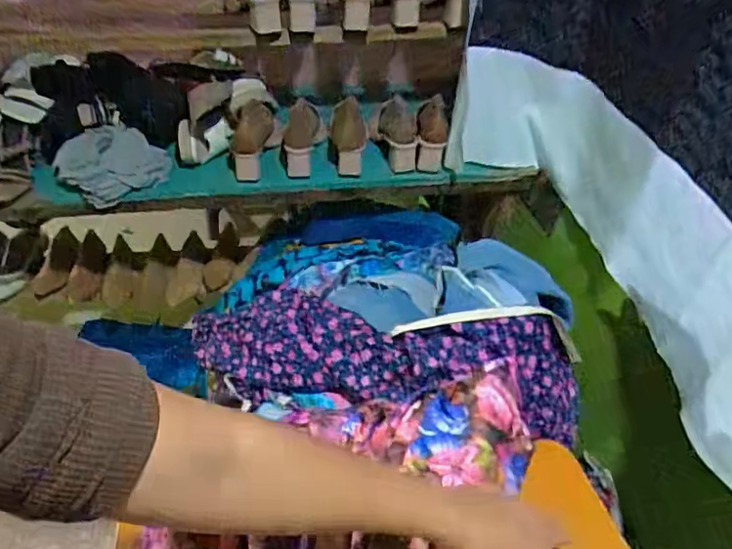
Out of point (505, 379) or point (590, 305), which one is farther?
point (590, 305)

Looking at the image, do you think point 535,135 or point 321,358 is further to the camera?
point 535,135

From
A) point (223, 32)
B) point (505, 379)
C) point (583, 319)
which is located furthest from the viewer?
point (583, 319)

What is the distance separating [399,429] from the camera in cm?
56.8

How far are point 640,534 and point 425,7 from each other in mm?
1013

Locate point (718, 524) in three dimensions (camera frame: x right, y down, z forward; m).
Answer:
(0.556, 0.396, 0.966)

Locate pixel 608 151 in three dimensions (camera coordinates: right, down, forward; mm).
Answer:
(460, -234, 1147)

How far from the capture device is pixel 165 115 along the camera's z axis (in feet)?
3.831

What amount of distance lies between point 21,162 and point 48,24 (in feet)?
1.103

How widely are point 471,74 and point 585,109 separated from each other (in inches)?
9.05

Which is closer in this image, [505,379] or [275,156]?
[505,379]

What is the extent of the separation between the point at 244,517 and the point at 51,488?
0.122m

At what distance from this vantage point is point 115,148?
3.483 feet

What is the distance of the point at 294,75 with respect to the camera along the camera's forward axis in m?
1.405

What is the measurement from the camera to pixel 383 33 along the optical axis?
108.2 cm

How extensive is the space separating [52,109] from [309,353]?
0.838 meters

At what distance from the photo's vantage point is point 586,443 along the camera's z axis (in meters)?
1.181

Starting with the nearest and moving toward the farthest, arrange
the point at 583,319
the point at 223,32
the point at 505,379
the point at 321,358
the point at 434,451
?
the point at 434,451 < the point at 505,379 < the point at 321,358 < the point at 223,32 < the point at 583,319

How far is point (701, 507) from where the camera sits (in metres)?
1.004

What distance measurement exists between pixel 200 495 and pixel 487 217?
109.3 centimetres

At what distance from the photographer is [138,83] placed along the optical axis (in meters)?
1.127

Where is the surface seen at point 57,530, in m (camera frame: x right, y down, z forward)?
(-0.622, 0.518, 1.117)

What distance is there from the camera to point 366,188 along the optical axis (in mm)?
1170
